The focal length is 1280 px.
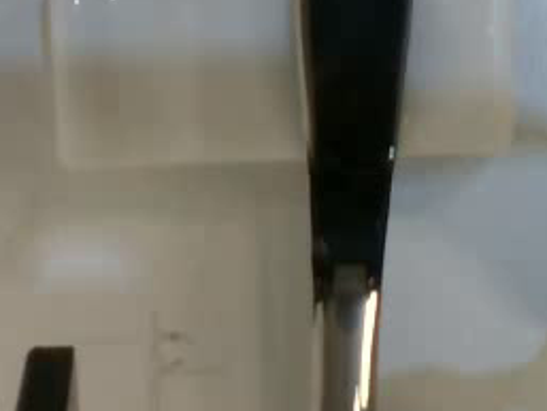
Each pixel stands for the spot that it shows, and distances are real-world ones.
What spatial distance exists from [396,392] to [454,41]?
6.4cm

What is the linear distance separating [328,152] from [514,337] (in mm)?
49

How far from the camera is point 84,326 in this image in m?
0.232

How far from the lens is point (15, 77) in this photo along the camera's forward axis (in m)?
0.227

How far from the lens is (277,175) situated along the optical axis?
8.95 inches

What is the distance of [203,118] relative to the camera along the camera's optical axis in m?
0.213

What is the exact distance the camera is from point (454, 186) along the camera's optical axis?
0.226 metres

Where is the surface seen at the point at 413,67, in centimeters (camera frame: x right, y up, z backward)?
(2.2, 2.2, -20.8)

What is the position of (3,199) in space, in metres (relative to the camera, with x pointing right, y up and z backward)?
(-0.049, 0.001, -0.230)

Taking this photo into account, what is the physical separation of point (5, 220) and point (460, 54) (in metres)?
0.085

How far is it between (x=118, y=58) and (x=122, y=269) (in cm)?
4.0

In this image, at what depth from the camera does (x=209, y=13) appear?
213 mm

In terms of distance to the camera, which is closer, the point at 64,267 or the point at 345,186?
the point at 345,186

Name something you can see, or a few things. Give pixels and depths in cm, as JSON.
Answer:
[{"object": "knife", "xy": [356, 71], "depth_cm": 20.4}]

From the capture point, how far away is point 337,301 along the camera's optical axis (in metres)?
0.225

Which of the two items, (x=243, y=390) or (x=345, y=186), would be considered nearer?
(x=345, y=186)

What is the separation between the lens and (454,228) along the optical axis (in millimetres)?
227
